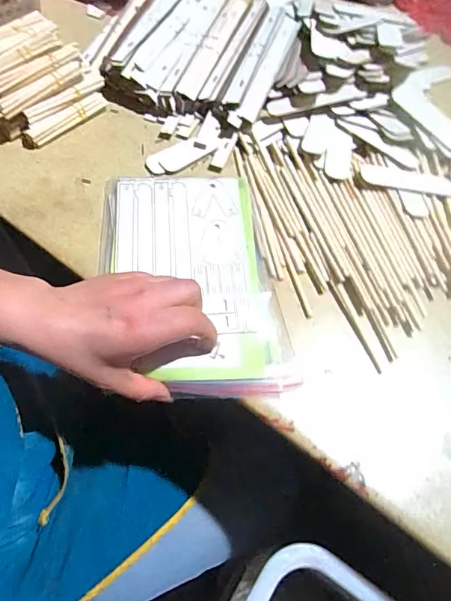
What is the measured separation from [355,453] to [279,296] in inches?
5.94

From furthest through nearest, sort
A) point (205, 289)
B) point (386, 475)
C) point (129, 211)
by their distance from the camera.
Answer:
point (129, 211) > point (205, 289) > point (386, 475)

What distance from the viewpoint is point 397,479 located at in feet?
1.135

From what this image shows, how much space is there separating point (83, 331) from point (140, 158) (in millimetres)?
248

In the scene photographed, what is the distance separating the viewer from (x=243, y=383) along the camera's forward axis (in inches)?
14.38

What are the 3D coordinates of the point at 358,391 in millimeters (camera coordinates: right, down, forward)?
(116, 79, 379)

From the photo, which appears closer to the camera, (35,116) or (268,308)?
(268,308)

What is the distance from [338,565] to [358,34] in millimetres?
602

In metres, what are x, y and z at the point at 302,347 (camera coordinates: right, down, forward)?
(0.069, 0.043, 0.389)

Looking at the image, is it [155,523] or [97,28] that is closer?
[155,523]

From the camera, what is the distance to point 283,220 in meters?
0.441

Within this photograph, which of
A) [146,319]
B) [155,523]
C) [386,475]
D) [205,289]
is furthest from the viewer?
[155,523]

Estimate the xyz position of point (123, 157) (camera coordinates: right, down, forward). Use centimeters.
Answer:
(-11.6, -16.4, 47.3)

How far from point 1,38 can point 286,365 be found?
488mm

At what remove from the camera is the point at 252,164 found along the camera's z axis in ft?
1.556

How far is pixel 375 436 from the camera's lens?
14.22 inches

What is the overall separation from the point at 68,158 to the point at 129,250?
14.4 centimetres

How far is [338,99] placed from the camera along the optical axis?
49.7cm

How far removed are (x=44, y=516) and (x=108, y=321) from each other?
0.226m

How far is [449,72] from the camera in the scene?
1.919 feet

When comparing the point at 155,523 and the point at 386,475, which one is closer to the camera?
the point at 386,475

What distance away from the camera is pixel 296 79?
50.1 cm

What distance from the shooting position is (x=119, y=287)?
1.070 feet
